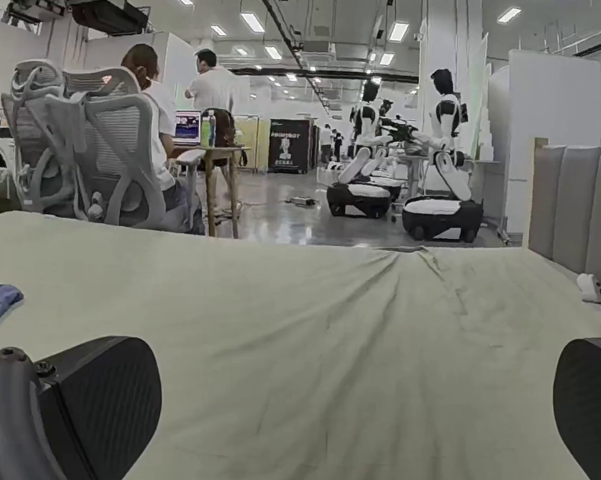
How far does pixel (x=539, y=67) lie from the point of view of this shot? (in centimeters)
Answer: approximately 233.9 centimeters
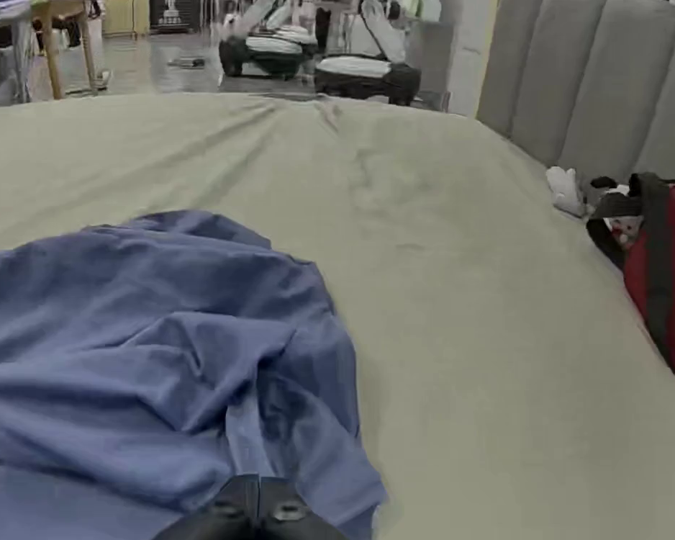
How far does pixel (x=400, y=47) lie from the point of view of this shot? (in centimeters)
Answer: approximately 256.7 centimeters
